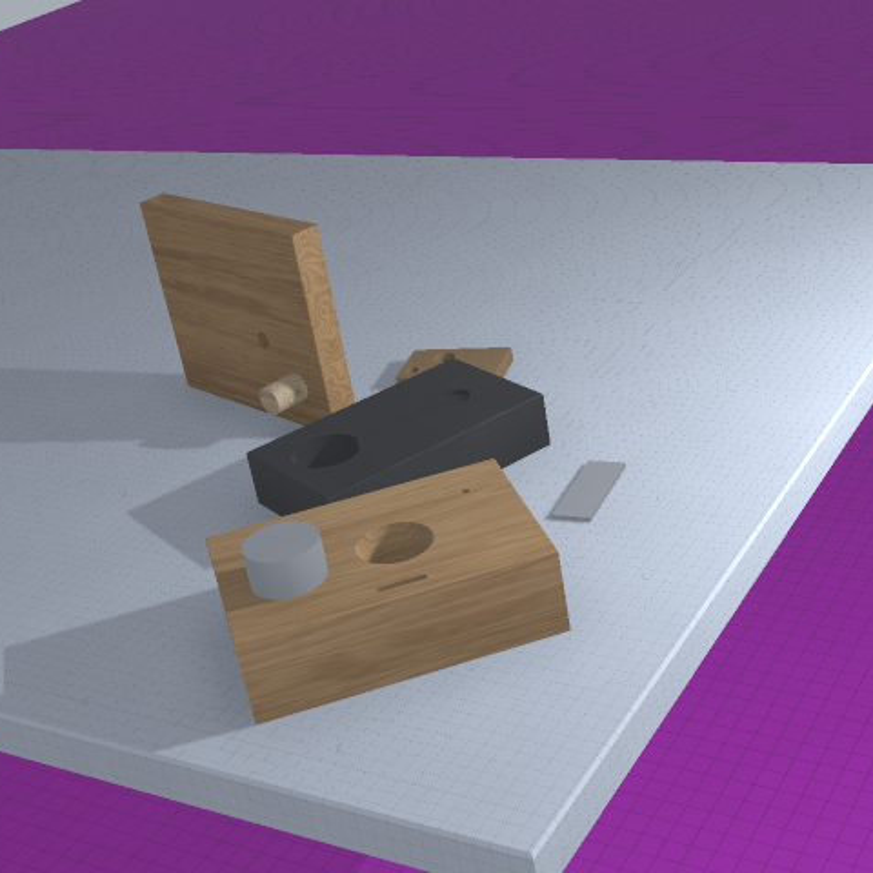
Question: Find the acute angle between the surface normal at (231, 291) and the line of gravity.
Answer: roughly 90 degrees

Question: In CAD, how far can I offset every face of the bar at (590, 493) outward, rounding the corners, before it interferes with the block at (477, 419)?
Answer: roughly 4.3 centimetres

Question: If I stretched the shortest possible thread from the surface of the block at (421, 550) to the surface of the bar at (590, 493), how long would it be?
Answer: roughly 2.9 centimetres

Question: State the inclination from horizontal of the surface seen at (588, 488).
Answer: roughly 0 degrees

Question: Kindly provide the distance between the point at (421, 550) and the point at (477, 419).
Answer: roughly 15.0 centimetres

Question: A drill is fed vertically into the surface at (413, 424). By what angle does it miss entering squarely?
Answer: roughly 0 degrees

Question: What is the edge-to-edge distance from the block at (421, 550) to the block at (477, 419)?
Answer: roughly 3.1 centimetres

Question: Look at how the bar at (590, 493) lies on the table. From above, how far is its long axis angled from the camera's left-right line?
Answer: roughly 66 degrees

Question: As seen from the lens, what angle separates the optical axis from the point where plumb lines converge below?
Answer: roughly 64 degrees

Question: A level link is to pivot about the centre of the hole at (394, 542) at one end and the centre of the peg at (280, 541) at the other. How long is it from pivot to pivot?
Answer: roughly 6.1 centimetres

